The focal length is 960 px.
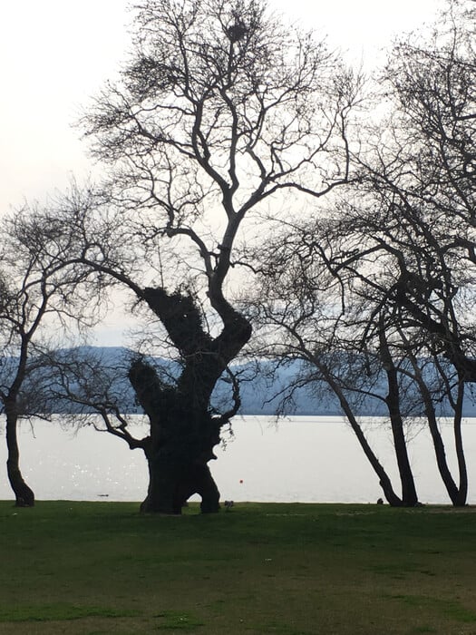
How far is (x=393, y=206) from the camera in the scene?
19078 mm

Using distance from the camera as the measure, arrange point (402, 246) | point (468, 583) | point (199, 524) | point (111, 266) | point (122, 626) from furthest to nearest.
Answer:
point (111, 266)
point (199, 524)
point (402, 246)
point (468, 583)
point (122, 626)

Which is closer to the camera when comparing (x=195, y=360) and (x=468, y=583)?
(x=468, y=583)

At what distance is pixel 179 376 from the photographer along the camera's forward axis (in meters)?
28.3

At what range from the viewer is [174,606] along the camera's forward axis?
13.9m

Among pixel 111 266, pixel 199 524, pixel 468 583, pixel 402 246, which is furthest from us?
pixel 111 266

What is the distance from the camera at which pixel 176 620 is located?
1269 centimetres

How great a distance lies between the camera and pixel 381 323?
19375 mm

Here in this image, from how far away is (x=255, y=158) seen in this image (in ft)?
96.1

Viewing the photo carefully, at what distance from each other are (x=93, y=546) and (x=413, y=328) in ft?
28.4

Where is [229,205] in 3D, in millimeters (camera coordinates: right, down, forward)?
(-251, -3439, 29375)

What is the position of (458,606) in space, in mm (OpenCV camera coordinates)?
(3079, 4036, 13367)

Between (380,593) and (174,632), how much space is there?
399 cm

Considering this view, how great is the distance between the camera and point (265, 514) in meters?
28.8

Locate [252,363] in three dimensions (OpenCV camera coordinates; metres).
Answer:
(0.47, 1.47, 30.67)

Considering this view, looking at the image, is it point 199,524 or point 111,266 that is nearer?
point 199,524

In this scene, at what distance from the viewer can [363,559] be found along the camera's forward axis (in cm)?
1866

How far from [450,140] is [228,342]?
11328 millimetres

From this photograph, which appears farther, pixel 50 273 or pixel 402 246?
pixel 50 273

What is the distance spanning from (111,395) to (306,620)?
19.2 meters

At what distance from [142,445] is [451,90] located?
49.1 ft

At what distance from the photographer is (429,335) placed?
1903 centimetres

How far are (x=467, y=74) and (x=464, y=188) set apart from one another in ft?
8.11
